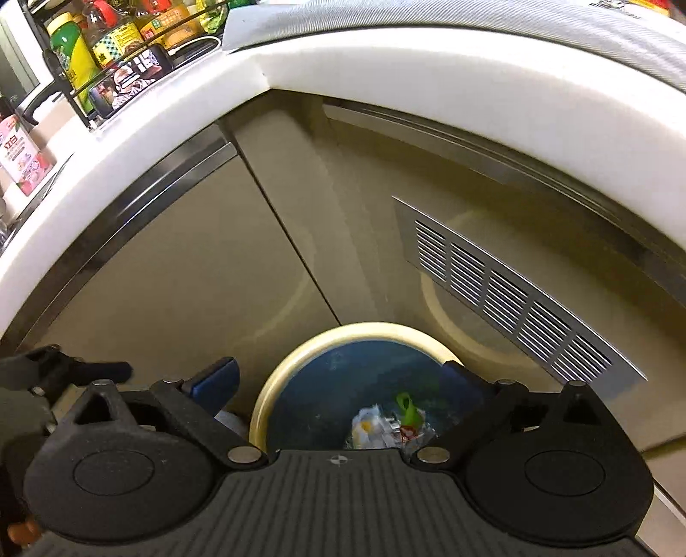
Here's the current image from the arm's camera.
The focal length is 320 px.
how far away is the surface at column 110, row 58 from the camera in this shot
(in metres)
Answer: I'd say 0.362 metres.
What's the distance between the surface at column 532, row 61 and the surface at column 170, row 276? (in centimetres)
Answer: About 32.3 centimetres apart.
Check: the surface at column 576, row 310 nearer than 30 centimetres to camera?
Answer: Yes.
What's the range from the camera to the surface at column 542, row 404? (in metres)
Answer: Estimated at 0.074 metres.
